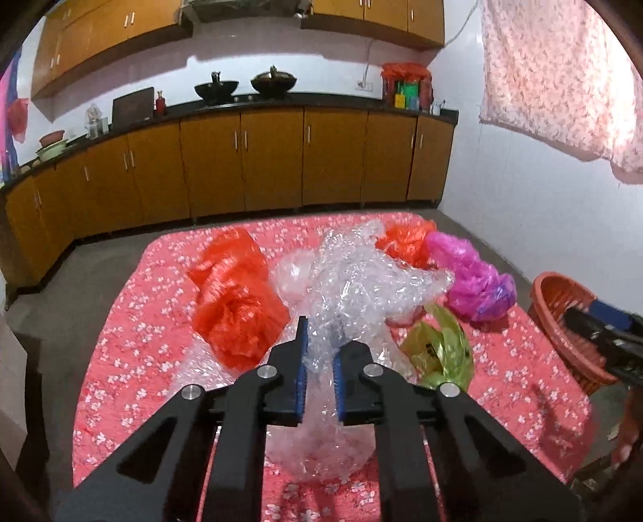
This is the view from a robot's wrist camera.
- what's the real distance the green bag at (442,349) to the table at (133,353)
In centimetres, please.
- 29.0 centimetres.
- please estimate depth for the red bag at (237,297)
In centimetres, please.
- 15.1 centimetres.
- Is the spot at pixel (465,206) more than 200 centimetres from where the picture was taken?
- No.
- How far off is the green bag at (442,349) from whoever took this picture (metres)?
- 0.160 metres.
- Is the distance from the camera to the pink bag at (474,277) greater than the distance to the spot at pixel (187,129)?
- No.
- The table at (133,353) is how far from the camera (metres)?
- 0.191 metres.
